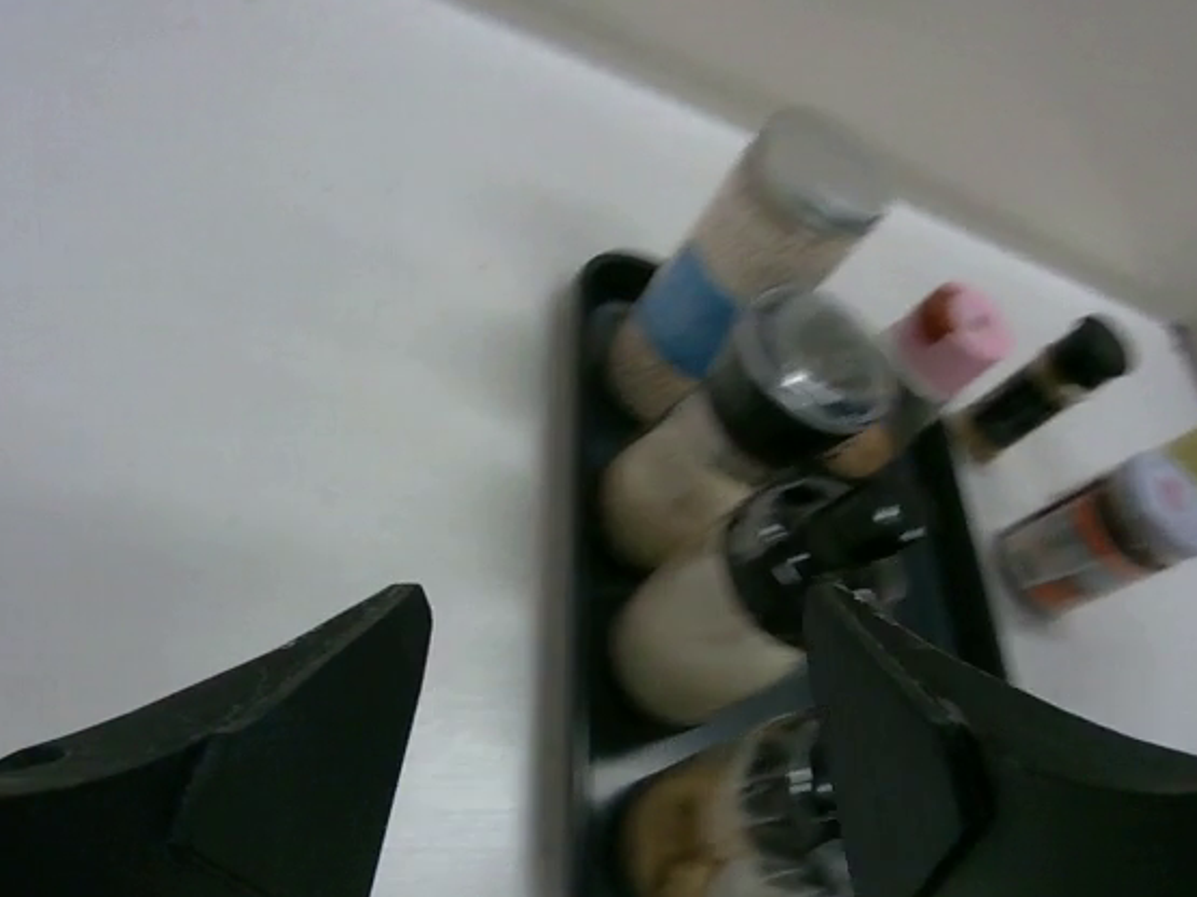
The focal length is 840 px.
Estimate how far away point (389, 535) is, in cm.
32.8
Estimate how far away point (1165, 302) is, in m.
0.812
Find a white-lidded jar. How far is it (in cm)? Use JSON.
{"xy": [807, 190], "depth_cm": 30.6}
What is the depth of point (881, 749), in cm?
10.3
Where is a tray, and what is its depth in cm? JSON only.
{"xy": [620, 747], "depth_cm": 33.1}
